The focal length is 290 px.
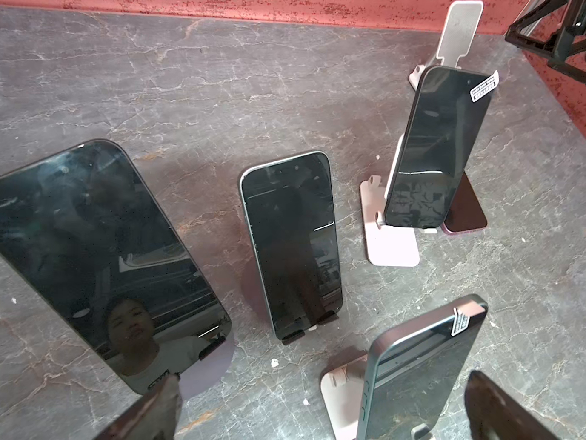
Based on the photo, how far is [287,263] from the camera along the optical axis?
0.23m

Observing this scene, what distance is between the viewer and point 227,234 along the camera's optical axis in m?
0.33

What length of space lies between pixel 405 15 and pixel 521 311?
21.72 inches

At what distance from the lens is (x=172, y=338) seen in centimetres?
20.2

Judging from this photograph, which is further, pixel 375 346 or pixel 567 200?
pixel 567 200

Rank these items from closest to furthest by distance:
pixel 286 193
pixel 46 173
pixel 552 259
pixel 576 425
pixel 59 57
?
pixel 46 173 → pixel 286 193 → pixel 576 425 → pixel 552 259 → pixel 59 57

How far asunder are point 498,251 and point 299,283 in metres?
0.30

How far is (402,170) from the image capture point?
0.890 feet

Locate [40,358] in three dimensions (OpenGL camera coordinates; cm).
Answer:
(-20.8, -10.8, -26.0)

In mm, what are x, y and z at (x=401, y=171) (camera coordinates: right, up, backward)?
(107, 45, -272)

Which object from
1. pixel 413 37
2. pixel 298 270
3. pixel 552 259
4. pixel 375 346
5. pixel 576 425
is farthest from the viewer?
pixel 413 37

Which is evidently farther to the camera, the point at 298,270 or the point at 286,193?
the point at 298,270

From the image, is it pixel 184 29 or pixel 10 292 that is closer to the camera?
pixel 10 292

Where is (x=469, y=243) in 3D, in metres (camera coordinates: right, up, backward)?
(0.236, -0.030, -0.361)

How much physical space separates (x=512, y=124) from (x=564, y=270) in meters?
0.26

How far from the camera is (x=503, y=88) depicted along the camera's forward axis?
525 mm

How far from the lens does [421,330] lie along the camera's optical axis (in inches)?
5.01

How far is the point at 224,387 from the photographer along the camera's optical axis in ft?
0.86

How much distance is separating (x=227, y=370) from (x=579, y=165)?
638 millimetres

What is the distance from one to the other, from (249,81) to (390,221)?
0.948 feet

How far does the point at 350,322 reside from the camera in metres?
0.30

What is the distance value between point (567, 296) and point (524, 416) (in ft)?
1.36

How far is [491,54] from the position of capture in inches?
22.46
